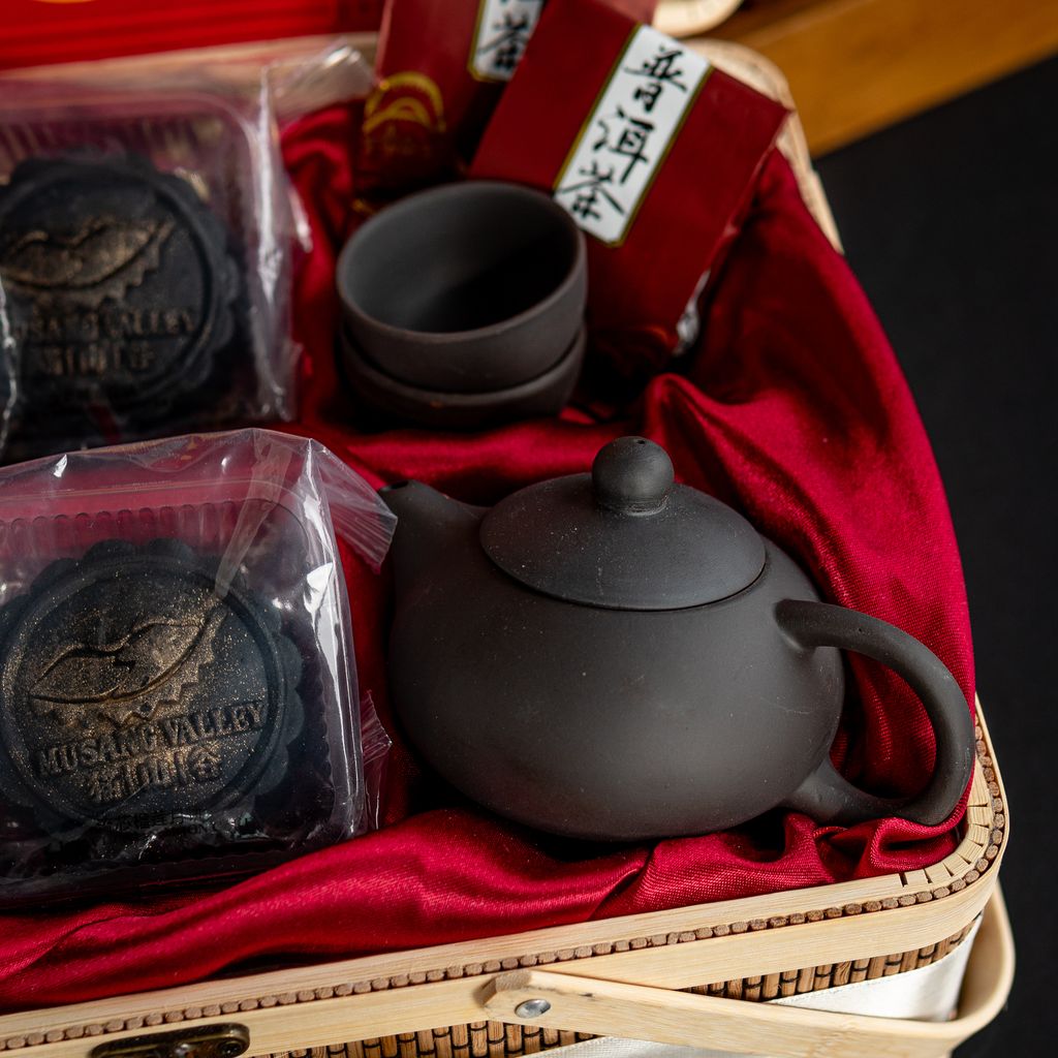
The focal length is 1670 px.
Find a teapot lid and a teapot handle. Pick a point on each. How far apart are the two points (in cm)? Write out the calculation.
Teapot lid: at (623, 536), depth ~ 36.0 cm
Teapot handle: at (922, 681), depth ~ 35.3 cm
Difference across the image ~ 6.9 cm
Depth difference = 36.0 - 35.3 = 0.7 cm
Distance = sqrt(difference across the image**2 + depth difference**2) = sqrt(6.9**2 + 0.7**2) = 6.9 cm
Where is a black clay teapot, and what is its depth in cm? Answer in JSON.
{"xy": [636, 661], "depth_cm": 35.2}
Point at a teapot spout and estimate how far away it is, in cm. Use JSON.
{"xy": [425, 528], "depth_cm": 39.4}
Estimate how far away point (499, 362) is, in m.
0.426
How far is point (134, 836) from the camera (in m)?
0.371
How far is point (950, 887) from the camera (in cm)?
36.8
